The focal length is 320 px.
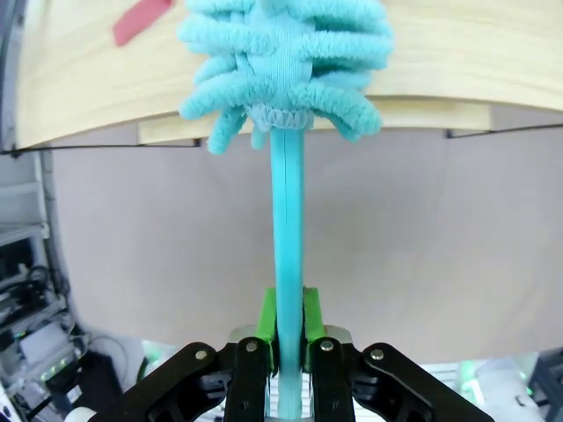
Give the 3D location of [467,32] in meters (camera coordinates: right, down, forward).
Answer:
(0.084, -0.085, 0.113)

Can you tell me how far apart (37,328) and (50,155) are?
1.15 metres

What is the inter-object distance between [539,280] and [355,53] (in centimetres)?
57.8

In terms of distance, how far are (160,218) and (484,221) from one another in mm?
551

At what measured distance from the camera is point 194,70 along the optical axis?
142 millimetres

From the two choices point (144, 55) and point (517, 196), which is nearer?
point (144, 55)

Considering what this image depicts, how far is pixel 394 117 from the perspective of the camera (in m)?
0.30

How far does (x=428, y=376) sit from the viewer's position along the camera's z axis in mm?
87

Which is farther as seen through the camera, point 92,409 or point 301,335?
point 92,409

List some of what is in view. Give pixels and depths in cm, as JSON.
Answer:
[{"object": "duster handle", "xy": [288, 229], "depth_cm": 11.5}, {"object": "top board", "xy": [457, 54], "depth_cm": 11.7}, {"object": "red paper scrap", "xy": [140, 20], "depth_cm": 14.1}]

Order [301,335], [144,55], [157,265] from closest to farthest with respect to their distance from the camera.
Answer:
1. [301,335]
2. [144,55]
3. [157,265]

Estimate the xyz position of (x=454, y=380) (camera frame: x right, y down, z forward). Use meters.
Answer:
(0.415, 0.403, 0.637)

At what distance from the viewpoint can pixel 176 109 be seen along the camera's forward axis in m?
0.15

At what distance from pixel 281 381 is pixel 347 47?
0.415 feet

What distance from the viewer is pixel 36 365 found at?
146.6 centimetres

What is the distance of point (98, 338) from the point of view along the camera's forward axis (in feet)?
5.86

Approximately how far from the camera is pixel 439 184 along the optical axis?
44.7 cm

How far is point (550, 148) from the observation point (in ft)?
1.29
